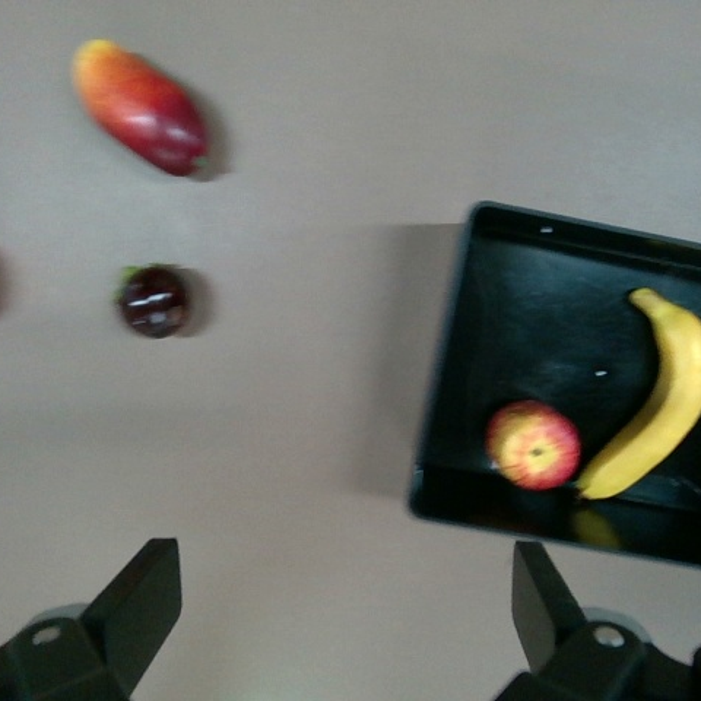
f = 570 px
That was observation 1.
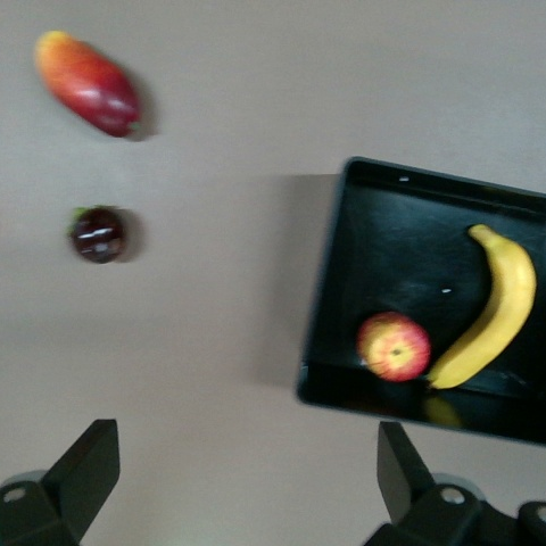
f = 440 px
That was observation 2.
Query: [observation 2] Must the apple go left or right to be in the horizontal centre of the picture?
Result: Left
